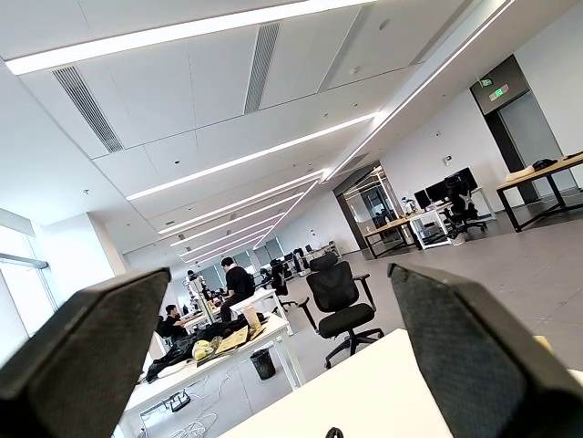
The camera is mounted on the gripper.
**Question:** ok so the spot at (x=464, y=393) and the spot at (x=340, y=420), which one is further away from the camera in this shot
a: the spot at (x=340, y=420)
b: the spot at (x=464, y=393)
**Answer:** a

**Question:** Distance of the spot at (x=107, y=384) from camera < 0.14 m?
a: No
b: Yes
**Answer:** b

**Question:** what's the real distance the spot at (x=340, y=420) to the spot at (x=464, y=393)
a: 1.289 m
b: 2.806 m
c: 0.592 m
**Answer:** c

**Question:** How far back from the lens is the spot at (x=14, y=40)?
a: 3.267 m
b: 5.128 m
c: 1.326 m
d: 2.081 m
**Answer:** c

**Question:** Which has the larger distance to the camera, the spot at (x=210, y=353) or the spot at (x=480, y=307)?
a: the spot at (x=210, y=353)
b: the spot at (x=480, y=307)
**Answer:** a

**Question:** So how far away from us is the spot at (x=236, y=337) in this picture?
a: 1.581 m
b: 1.123 m
c: 0.797 m
**Answer:** a

